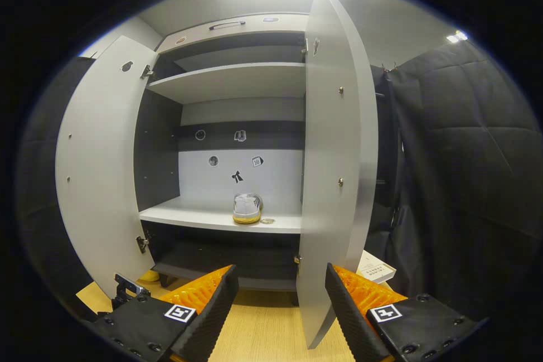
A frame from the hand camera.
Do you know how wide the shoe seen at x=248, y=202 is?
2.6 inches.

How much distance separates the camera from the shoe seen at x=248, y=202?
16.3 inches.

